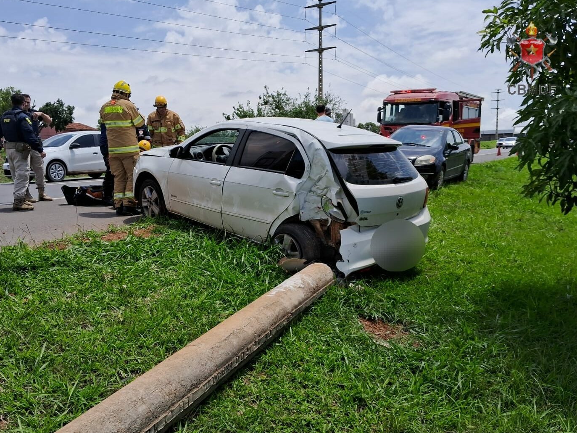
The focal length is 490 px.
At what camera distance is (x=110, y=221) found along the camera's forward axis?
23.1 feet

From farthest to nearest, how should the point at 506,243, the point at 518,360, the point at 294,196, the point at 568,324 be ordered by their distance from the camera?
1. the point at 506,243
2. the point at 294,196
3. the point at 568,324
4. the point at 518,360

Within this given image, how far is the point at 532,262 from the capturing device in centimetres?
585

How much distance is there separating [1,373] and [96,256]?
1873 millimetres

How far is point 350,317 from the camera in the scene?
415 cm

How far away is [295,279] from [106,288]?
1.60 metres

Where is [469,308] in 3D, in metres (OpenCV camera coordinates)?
(1.60, 0.81, 4.38)

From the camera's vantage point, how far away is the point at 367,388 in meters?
3.14

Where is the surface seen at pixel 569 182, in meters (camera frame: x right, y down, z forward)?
(2.20, -0.27, 3.91)

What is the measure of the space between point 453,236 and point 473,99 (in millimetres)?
16937

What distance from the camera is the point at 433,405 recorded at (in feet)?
9.85

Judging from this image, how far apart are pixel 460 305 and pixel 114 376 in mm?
3011

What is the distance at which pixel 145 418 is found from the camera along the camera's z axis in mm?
2419

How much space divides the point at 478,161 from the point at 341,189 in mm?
24852

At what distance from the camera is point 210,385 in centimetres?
287

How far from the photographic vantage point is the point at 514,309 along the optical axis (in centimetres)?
439

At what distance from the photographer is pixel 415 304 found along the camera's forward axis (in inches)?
173

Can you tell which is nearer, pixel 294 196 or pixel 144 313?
pixel 144 313

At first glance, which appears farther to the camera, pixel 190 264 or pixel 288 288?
pixel 190 264

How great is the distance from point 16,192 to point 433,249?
6670 mm

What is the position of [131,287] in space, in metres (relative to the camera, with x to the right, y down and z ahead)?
(-1.34, 0.61, 4.13)

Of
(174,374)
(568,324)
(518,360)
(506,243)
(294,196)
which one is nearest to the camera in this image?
(174,374)

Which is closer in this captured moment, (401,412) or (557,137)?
(401,412)
